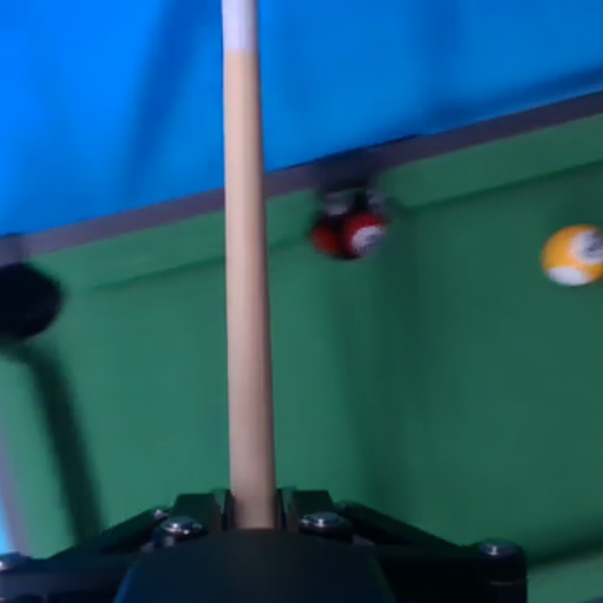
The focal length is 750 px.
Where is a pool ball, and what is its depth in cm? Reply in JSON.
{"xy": [575, 257], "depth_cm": 31.8}
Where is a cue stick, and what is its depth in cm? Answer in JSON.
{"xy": [252, 449], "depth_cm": 16.7}
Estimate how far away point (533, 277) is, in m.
0.342
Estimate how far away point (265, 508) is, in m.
0.164
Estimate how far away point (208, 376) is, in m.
0.342
